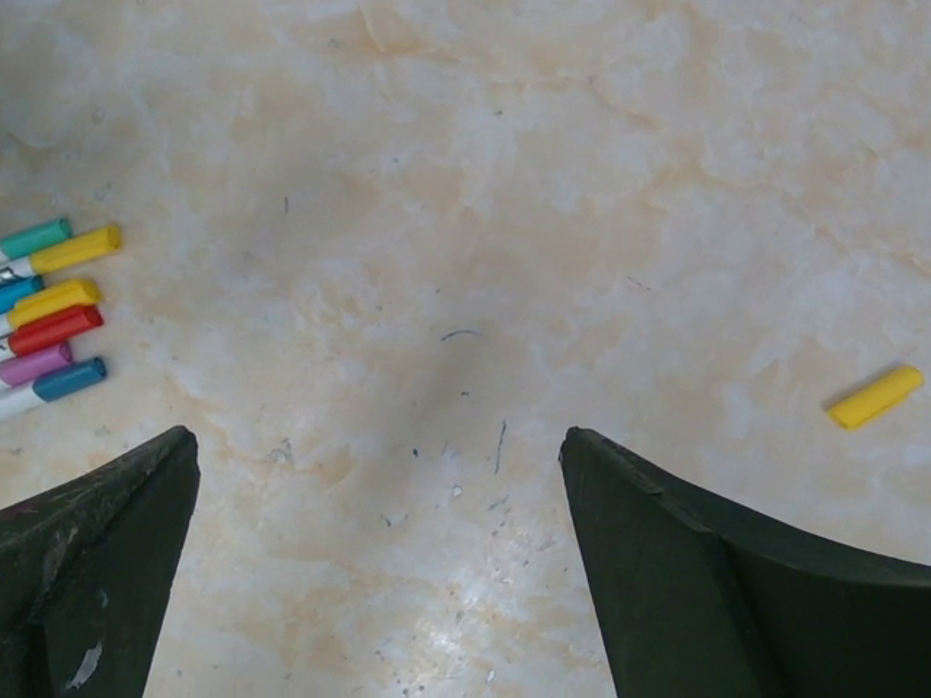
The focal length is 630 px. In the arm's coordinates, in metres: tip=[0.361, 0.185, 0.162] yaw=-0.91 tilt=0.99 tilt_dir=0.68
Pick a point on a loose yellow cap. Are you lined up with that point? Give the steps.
Loose yellow cap: pixel (877, 396)
Where the gripper would land if lowered vertically: (397, 434)
Error right in the image ≈ 0.214 m
Error up in the image ≈ 0.018 m
Image right, in the arm's axes = (cos(yaw), sin(yaw)) = (cos(-0.91), sin(-0.91)) = (0.614, -0.790)
Image up, in the arm's axes = (-sin(yaw), cos(yaw)) = (0.790, 0.614)
Move = error right · image right + error up · image up = 0.214 · (0.614, -0.790) + 0.018 · (0.790, 0.614) = (0.146, -0.158) m
Target = tip + move = (0.361, 0.185) + (0.146, -0.158) = (0.507, 0.027) m
Length of the move = √(0.146² + (-0.158)²) = 0.215 m
Lined up (within 0.02 m)? 0.215 ≥ 0.02, so no
